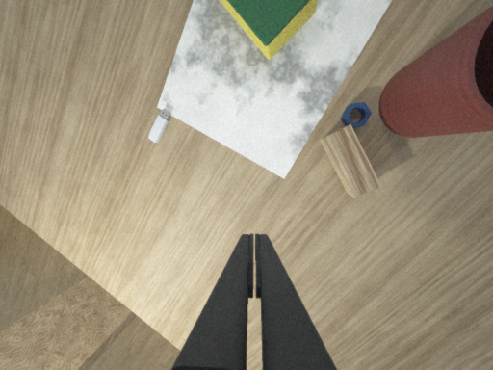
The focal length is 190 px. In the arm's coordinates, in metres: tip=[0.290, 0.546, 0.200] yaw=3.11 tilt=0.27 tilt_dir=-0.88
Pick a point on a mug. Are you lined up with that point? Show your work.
Mug: pixel (445, 86)
Going straight down, the gripper lands at: (278, 177)
Error right in the image ≈ 0.115 m
Error up in the image ≈ 0.081 m
Image right, in the arm's axes = (cos(yaw), sin(yaw)) = (cos(3.11), sin(3.11)) = (-1.000, 0.032)
Image up, in the arm's axes = (-sin(yaw), cos(yaw)) = (-0.032, -1.000)
Move = error right × image right + error up × image up = 0.115 × (-1.000, 0.032) + 0.081 × (-0.032, -1.000) = (-0.118, -0.077) m
New position = tip + move = (0.290, 0.546) + (-0.118, -0.077) = (0.172, 0.469) m
Distance to move = √((-0.118)² + (-0.077)²) = 0.141 m
Lined up (within 0.02 m)? 0.141 ≥ 0.02, so no
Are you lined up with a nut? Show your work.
Nut: pixel (363, 115)
Going straight down, the gripper lands at: (278, 177)
Error right in the image ≈ 0.096 m
Error up in the image ≈ 0.078 m
Image right, in the arm's axes = (cos(yaw), sin(yaw)) = (cos(3.11), sin(3.11)) = (-1.000, 0.032)
Image up, in the arm's axes = (-sin(yaw), cos(yaw)) = (-0.032, -1.000)
Move = error right × image right + error up × image up = 0.096 × (-1.000, 0.032) + 0.078 × (-0.032, -1.000) = (-0.098, -0.075) m
New position = tip + move = (0.290, 0.546) + (-0.098, -0.075) = (0.192, 0.471) m
Distance to move = √((-0.098)² + (-0.075)²) = 0.123 m
Lined up (within 0.02 m)? 0.123 ≥ 0.02, so no
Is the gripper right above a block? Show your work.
Block: pixel (350, 162)
Going straight down, the gripper lands at: (278, 177)
Error right in the image ≈ 0.082 m
Error up in the image ≈ 0.025 m
Image right, in the arm's axes = (cos(yaw), sin(yaw)) = (cos(3.11), sin(3.11)) = (-1.000, 0.032)
Image up, in the arm's axes = (-sin(yaw), cos(yaw)) = (-0.032, -1.000)
Move = error right × image right + error up × image up = 0.082 × (-1.000, 0.032) + 0.025 × (-0.032, -1.000) = (-0.083, -0.022) m
New position = tip + move = (0.290, 0.546) + (-0.083, -0.022) = (0.207, 0.524) m
Distance to move = √((-0.083)² + (-0.022)²) = 0.086 m
Lined up (within 0.02 m)? 0.086 ≥ 0.02, so no
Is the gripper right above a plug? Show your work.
Plug: pixel (159, 125)
Going straight down, the gripper lands at: (278, 177)
Error right in the image ≈ -0.176 m
Error up in the image ≈ 0.074 m
Image right, in the arm's axes = (cos(yaw), sin(yaw)) = (cos(3.11), sin(3.11)) = (-1.000, 0.032)
Image up, in the arm's axes = (-sin(yaw), cos(yaw)) = (-0.032, -1.000)
Move = error right × image right + error up × image up = -0.176 × (-1.000, 0.032) + 0.074 × (-0.032, -1.000) = (0.174, -0.080) m
New position = tip + move = (0.290, 0.546) + (0.174, -0.080) = (0.464, 0.466) m
Distance to move = √(0.174² + (-0.080)²) = 0.192 m
Lined up (within 0.02 m)? 0.192 ≥ 0.02, so no
